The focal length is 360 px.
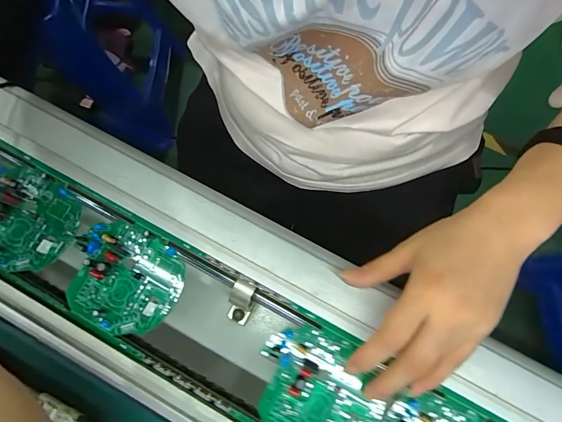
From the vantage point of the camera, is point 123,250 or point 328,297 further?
point 123,250

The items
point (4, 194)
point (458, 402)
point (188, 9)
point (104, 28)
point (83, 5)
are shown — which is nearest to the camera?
point (458, 402)

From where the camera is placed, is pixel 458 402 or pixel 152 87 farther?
pixel 152 87

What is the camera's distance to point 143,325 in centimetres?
29.6

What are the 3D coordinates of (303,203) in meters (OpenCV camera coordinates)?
(0.038, -0.011, 0.565)

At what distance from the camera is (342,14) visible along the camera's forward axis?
227 mm

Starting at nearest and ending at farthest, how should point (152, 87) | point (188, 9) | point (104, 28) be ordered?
point (188, 9)
point (152, 87)
point (104, 28)

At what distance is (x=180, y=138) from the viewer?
0.537 meters

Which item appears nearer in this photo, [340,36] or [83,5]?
[340,36]

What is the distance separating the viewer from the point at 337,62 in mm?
272

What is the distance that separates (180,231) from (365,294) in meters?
0.158

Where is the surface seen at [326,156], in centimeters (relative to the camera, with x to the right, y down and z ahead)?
(5.0, -5.8, 37.9)

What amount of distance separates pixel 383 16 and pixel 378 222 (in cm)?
35.8

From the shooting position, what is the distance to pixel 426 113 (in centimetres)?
31.7

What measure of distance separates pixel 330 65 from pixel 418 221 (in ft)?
1.010

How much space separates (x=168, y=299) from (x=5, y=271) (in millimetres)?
138

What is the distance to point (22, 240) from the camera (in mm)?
322

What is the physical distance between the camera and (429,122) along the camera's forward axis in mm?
323

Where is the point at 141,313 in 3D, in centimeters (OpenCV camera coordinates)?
(-11.0, 8.3, 29.8)

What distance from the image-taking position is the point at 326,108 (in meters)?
0.282

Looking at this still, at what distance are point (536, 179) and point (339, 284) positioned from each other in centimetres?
16.8

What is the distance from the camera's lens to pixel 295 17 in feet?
0.745

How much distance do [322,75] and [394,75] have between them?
0.079 meters
